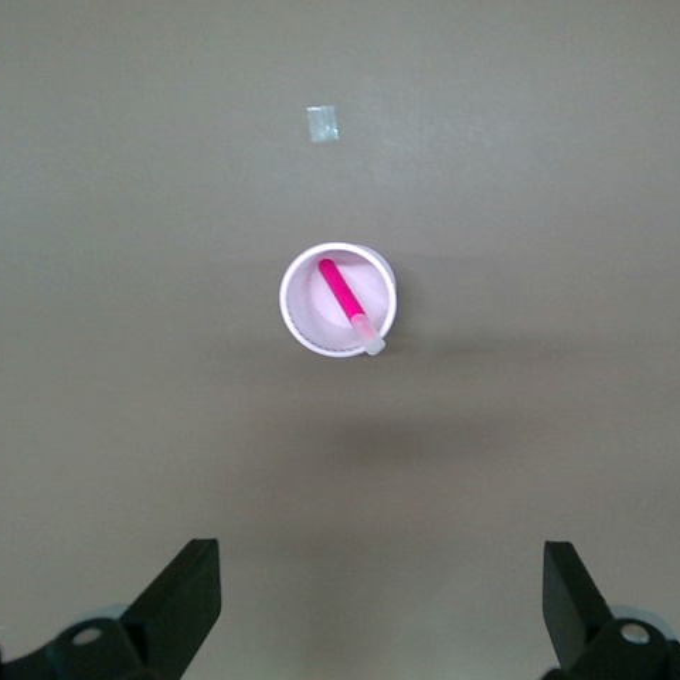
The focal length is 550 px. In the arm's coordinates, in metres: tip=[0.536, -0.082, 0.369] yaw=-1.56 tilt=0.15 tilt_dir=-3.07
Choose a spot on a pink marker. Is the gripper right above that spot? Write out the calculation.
Pink marker: pixel (374, 343)
Where the gripper would land: (403, 320)
Error right in the picture ≈ -0.021 m
Error up in the picture ≈ 0.002 m
Picture right, in the arm's axes = (cos(yaw), sin(yaw)) = (cos(-1.56), sin(-1.56)) = (0.011, -1.000)
Picture up, in the arm's axes = (-sin(yaw), cos(yaw)) = (1.000, 0.011)
Move = error right * picture right + error up * picture up = -0.021 * (0.011, -1.000) + 0.002 * (1.000, 0.011) = (0.002, 0.021) m
Goal = tip + move = (0.536, -0.082) + (0.002, 0.021) = (0.538, -0.061) m
Length of the move = sqrt(0.002^2 + 0.021^2) = 0.021 m
Lined up (within 0.02 m)? 0.021 >= 0.02, so no
